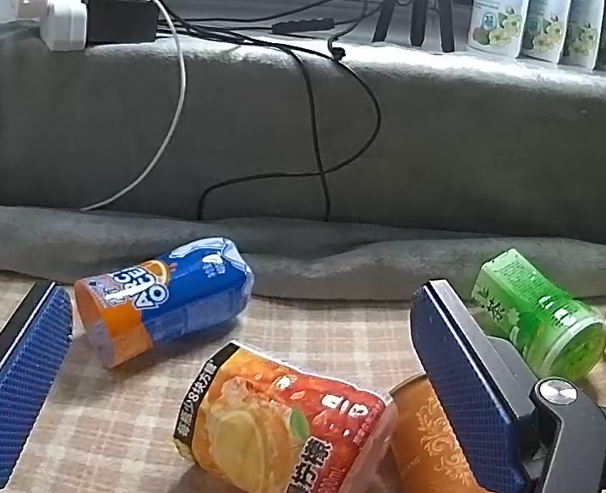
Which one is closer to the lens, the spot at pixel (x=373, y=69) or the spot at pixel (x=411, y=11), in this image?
spot at pixel (x=373, y=69)
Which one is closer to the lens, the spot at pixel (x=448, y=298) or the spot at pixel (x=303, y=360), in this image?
spot at pixel (x=448, y=298)
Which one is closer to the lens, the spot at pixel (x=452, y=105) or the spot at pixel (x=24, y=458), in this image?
spot at pixel (x=24, y=458)
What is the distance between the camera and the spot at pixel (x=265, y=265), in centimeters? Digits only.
44.0
